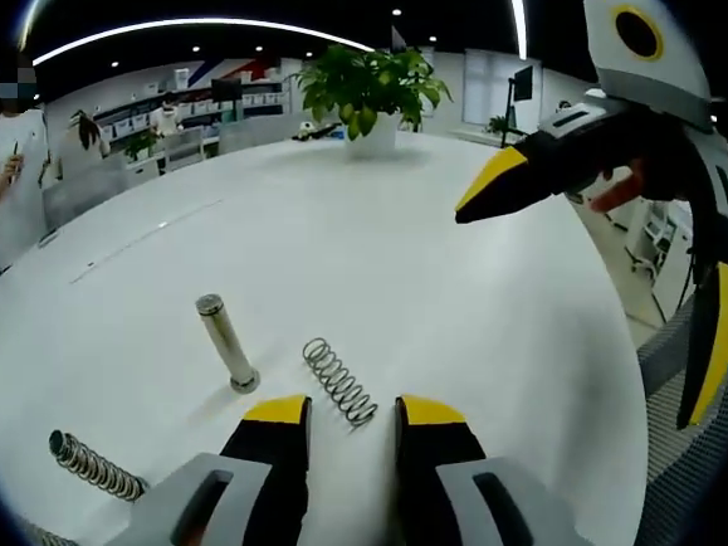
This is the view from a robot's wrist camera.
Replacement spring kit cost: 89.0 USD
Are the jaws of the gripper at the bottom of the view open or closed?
Open

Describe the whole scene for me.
A gripper with yellow-tipped black jaws is over a white table that holds a loose coil spring, a plain metal pin and a pin with a spring on it. A second, similar gripper comes in from the right, and a leafy potted plant sits at the far side of the table. Behind it is an office with shelves, people and curved ceiling lights.

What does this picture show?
A wrist-camera view of two yellow-tipped grippers at a white table with metal pins and springs on it, in an office.

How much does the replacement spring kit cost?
The replacement spring kit costs 89.0 USD.

At what distance from the camera does the point at <587, 262> appear?
Around 25 cm.

What's the depth to the point at <496, 444>?
Around 10 cm.

Does the white counter at <376, 250> or the spring at <341, 381> sit farther from the camera?
The white counter.

